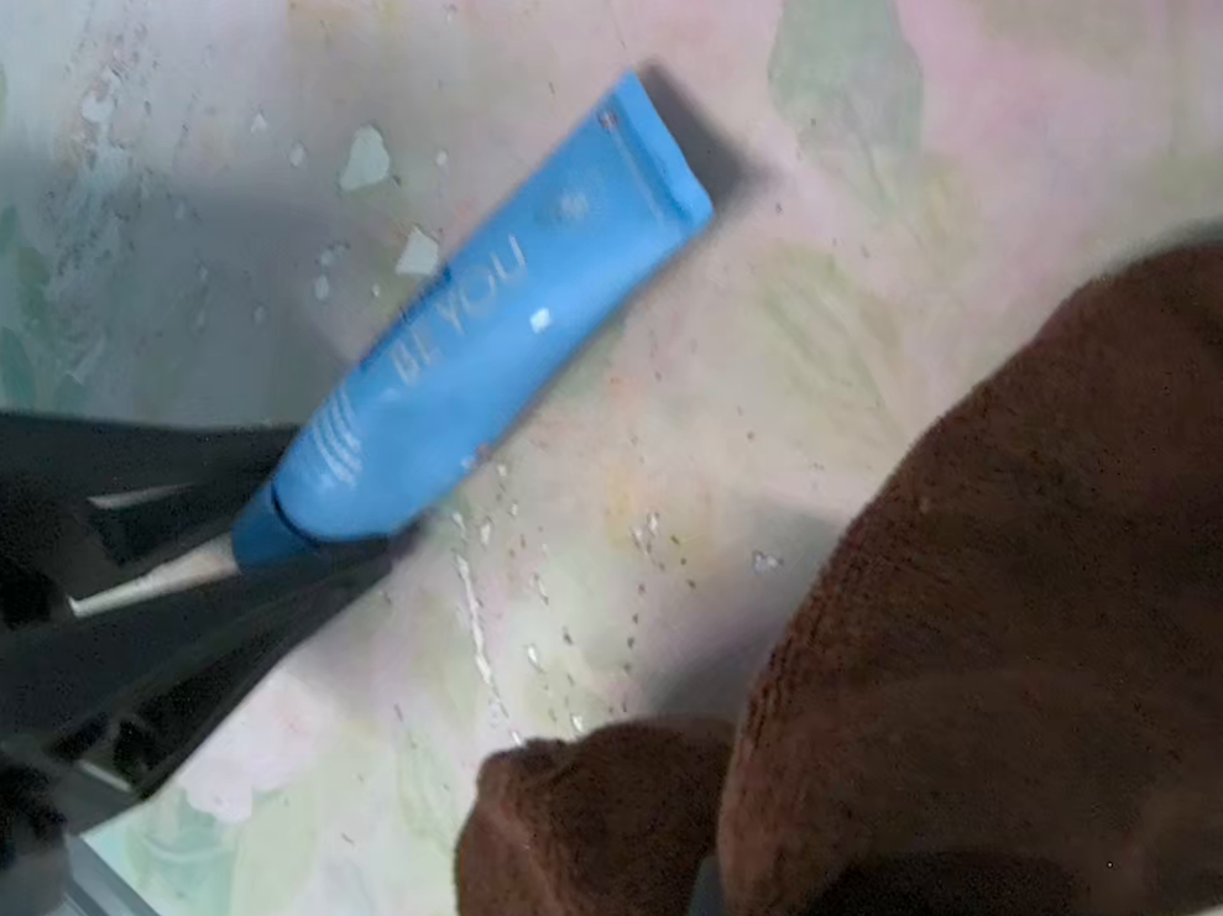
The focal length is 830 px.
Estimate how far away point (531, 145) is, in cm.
21.6
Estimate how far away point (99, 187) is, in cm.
31.9
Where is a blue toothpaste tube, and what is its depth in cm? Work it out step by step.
Location: (606, 213)
Endpoints: (415, 298), (526, 405)
Size in pixels = √((526 - 415)² + (405 - 298)²) = 154 px
Physical size ≈ 3.4 cm
Distance = focal length · physical size / size in pixels = 830 · 3.4 / 154 = 18.3 cm
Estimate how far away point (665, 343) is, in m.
0.194
